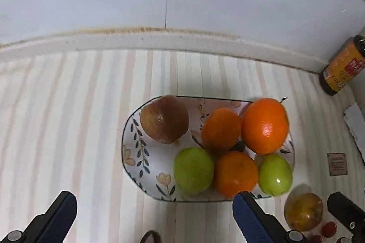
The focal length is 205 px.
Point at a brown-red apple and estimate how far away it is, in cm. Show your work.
Position in the image: (164, 119)
Opposite edges: (141, 126), (188, 114)
Apparent size = √((188 − 141)² + (126 − 114)²) = 49 px
Real size ≈ 6.4 cm
Depth = focal length × real size ÷ apparent size = 205 × 6.4 ÷ 49 = 26.8 cm
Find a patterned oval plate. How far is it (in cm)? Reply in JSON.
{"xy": [134, 148], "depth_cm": 29.2}
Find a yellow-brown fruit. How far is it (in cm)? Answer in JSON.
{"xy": [303, 211], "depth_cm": 22.7}
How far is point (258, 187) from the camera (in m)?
0.27
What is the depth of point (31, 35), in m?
0.33
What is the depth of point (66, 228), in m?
0.09
